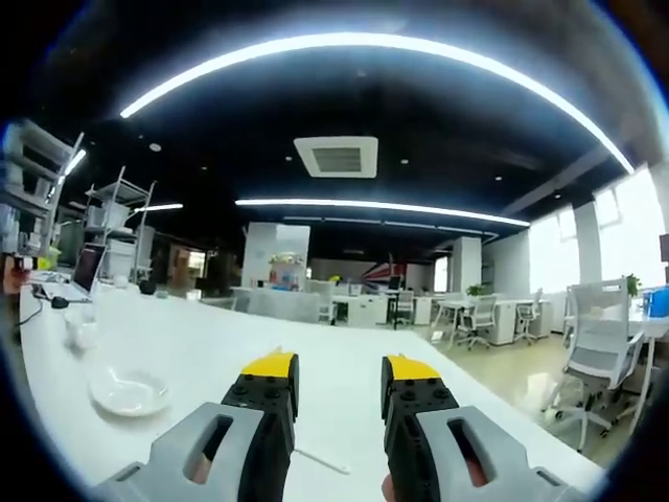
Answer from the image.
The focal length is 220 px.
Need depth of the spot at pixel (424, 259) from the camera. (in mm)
5123mm
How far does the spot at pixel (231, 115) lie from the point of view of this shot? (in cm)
192.2cm
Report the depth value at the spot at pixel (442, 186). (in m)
3.136m
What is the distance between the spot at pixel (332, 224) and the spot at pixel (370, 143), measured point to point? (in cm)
313.3cm
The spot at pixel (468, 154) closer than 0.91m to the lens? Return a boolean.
false
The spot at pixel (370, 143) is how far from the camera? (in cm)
219.4cm
